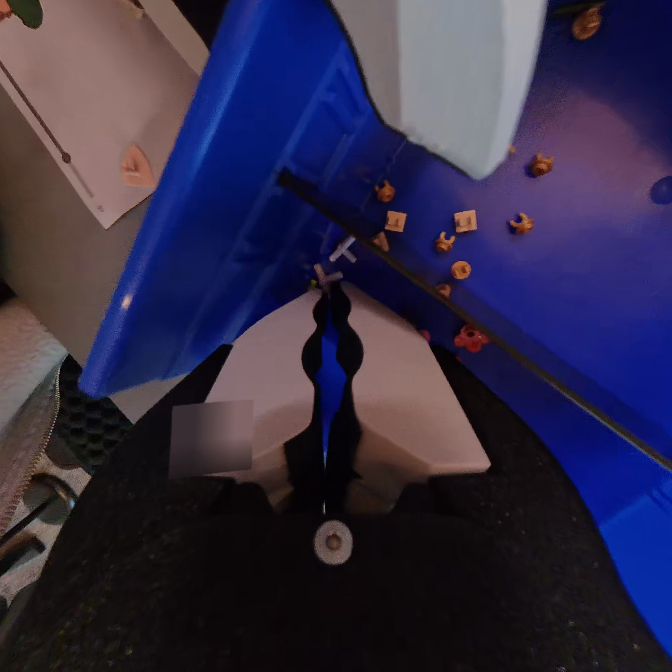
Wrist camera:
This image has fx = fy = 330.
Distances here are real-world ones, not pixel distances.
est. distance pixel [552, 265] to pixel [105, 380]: 15.8 cm
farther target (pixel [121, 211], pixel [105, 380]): Pixel [121, 211]
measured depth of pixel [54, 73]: 14.5 cm
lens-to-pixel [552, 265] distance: 13.2 cm
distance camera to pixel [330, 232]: 12.9 cm
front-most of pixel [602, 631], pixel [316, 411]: Pixel [602, 631]
